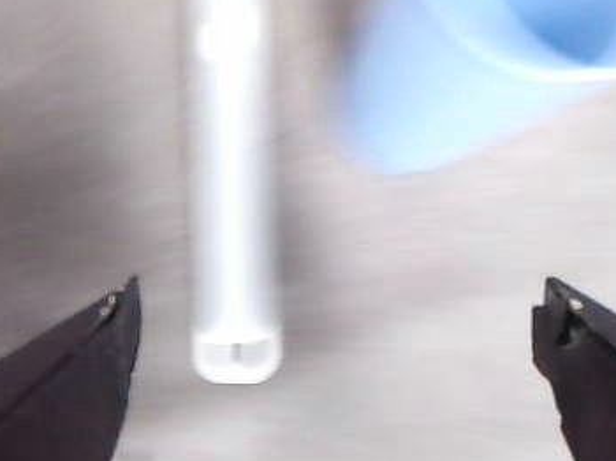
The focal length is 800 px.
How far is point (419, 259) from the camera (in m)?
0.314
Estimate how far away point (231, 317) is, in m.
0.277
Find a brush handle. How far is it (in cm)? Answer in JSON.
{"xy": [234, 347], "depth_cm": 27.4}
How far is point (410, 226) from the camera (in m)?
0.319
